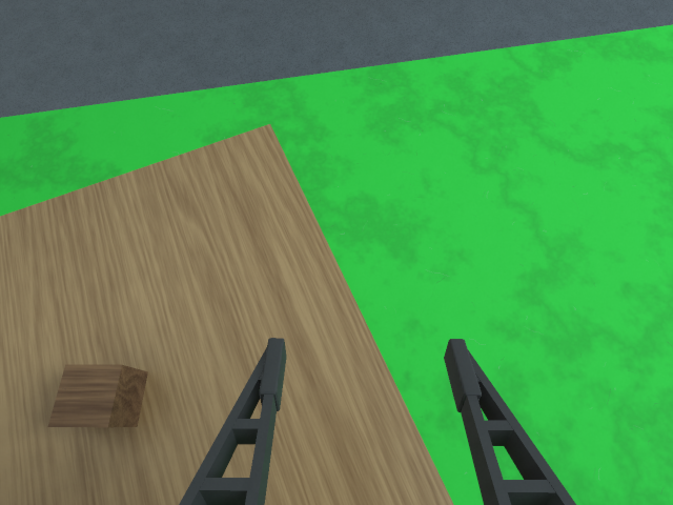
The estimated distance from the block @ (99, 397) to pixel (181, 294) is 76 millimeters.
The estimated distance from pixel (156, 230) to pixel (133, 141) is 89 millimeters.
The estimated distance from pixel (627, 63) to pixel (400, 465) is 385 millimeters.
The estimated distance from pixel (484, 87) to pixel (121, 432) is 369 millimeters.
From the viewpoint of this photo, the block @ (99, 397) is 201 millimeters away.
